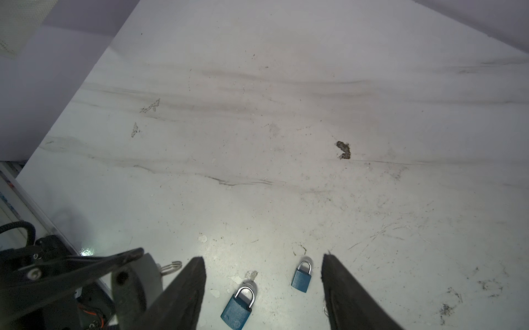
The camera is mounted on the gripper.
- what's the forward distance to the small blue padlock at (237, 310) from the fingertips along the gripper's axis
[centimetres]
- About 9.7 cm.
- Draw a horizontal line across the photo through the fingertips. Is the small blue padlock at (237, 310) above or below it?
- The small blue padlock at (237, 310) appears below the fingertips in the photo.
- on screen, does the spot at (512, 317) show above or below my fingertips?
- The spot at (512, 317) appears below the fingertips in the picture.
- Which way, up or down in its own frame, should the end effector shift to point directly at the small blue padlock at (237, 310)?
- Shift down.
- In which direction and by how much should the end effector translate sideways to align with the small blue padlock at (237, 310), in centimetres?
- About 3.4 cm to the left.
